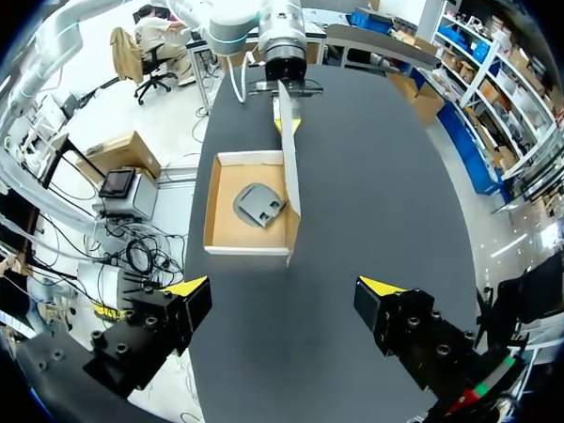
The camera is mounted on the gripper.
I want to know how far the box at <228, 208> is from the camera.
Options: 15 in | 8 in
15 in
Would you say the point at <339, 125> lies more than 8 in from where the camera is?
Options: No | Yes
Yes
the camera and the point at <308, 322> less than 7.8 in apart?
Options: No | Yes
No
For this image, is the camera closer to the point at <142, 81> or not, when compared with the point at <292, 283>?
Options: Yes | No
No
